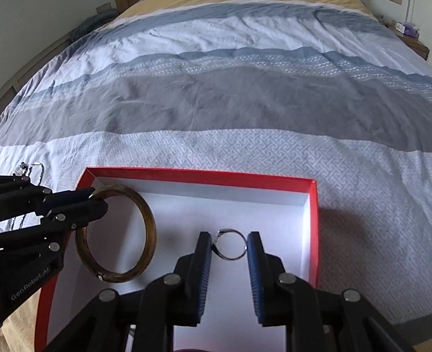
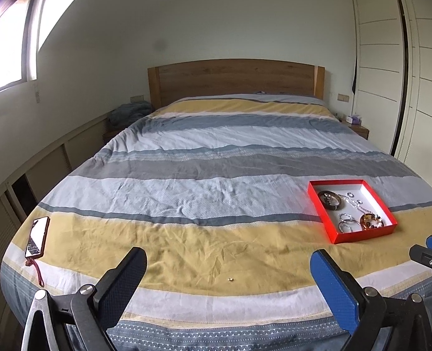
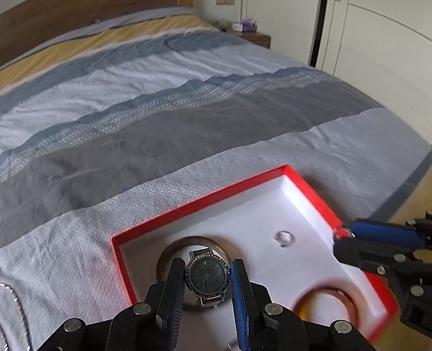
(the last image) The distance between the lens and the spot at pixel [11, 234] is 21.1cm.
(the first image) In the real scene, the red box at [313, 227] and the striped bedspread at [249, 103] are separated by 17.9cm, point to point.
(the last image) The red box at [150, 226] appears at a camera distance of 20.7cm.
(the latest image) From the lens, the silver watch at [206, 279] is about 10.7cm away.
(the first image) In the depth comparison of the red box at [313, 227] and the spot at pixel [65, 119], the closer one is the red box at [313, 227].
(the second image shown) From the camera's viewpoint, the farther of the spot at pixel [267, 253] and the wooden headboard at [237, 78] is the wooden headboard at [237, 78].
